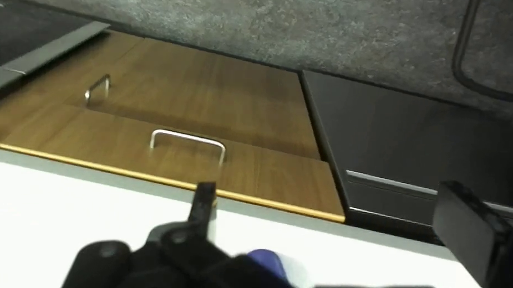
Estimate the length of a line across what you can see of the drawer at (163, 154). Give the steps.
Real size ~ 44.9 cm
Endpoints: (24, 124), (336, 192)
Size in pixels = sqrt((336 - 24)**2 + (192 - 124)**2) = 319 px
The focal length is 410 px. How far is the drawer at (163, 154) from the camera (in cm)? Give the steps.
Distance = focal length * real size / size in pixels = 410 * 44.9 / 319 = 57.7 cm
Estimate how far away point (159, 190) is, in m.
0.50
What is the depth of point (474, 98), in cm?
126.3
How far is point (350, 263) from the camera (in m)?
0.52
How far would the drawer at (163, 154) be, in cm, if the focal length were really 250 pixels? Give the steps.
Distance = focal length * real size / size in pixels = 250 * 44.9 / 319 = 35.2 cm
